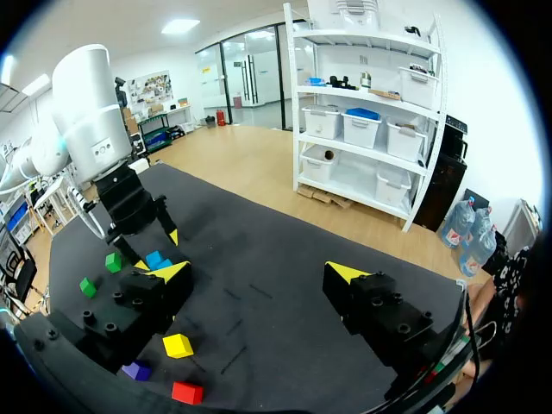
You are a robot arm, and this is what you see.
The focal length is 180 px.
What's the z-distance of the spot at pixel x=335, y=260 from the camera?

roughly 303 mm

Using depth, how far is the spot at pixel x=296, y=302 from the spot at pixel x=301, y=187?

roughly 1500 mm

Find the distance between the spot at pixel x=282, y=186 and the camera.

roughly 1809 mm

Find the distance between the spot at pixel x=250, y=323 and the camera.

roughly 226 mm

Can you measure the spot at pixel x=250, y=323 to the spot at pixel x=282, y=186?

roughly 1629 mm

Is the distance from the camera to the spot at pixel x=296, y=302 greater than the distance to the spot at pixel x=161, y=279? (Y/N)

Y

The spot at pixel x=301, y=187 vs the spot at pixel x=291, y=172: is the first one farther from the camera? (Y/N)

N

